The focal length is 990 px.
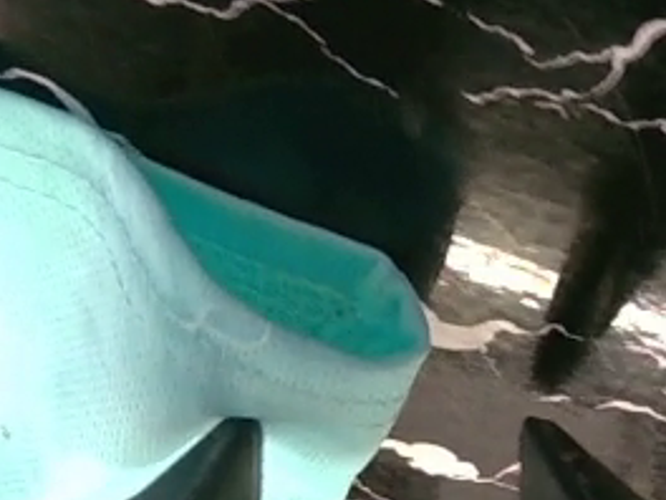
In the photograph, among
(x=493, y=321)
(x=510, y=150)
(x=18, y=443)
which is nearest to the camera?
(x=510, y=150)

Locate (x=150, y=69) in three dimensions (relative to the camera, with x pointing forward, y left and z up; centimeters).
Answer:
(12.9, 2.3, 2.3)

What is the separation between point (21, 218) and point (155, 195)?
2.3 centimetres

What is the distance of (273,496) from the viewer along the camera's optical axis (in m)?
0.17

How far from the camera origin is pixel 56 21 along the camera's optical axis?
0.13m

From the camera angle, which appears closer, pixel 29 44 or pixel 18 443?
pixel 29 44

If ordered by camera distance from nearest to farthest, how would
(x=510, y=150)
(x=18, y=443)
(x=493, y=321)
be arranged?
(x=510, y=150) < (x=493, y=321) < (x=18, y=443)

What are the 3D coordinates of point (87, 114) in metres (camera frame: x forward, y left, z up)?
(0.138, 0.033, 0.018)

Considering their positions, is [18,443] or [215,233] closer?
[215,233]

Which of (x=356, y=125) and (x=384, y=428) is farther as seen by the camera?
(x=384, y=428)

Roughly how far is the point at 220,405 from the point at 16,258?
3.8 centimetres

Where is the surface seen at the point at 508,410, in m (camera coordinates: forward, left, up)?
(0.156, -0.028, -0.026)

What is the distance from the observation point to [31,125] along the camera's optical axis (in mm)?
136

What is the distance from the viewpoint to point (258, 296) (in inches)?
5.62

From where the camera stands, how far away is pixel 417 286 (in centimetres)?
14.3

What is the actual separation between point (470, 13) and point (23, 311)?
0.09 metres

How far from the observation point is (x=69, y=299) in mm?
154

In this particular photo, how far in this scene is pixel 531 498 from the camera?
0.14 m

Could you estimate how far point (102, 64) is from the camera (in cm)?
13.1

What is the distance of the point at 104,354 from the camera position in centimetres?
15.7

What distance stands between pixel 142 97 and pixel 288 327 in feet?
0.12

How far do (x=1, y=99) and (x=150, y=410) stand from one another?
0.173ft

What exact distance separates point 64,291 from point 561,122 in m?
0.08
